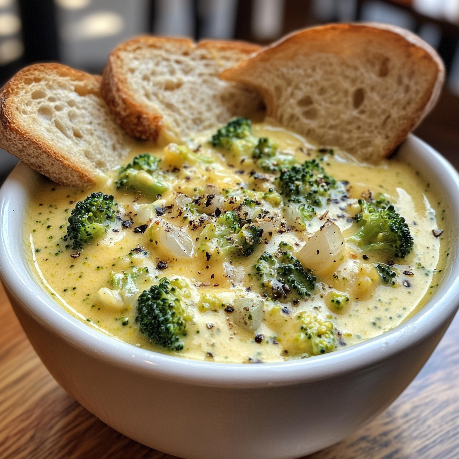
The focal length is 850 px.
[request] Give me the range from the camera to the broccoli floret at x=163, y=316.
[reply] around 0.239 m
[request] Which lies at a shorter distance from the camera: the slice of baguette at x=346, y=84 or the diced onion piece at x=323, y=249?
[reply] the diced onion piece
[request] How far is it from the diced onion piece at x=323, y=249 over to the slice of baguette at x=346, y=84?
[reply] around 0.105 m
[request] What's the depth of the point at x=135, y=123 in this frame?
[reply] around 0.323 m
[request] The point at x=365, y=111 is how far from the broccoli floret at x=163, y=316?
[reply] around 0.145 m
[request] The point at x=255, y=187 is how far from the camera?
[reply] around 0.301 m
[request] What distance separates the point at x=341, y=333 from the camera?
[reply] around 0.247 m
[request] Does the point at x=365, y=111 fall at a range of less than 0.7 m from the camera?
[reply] yes
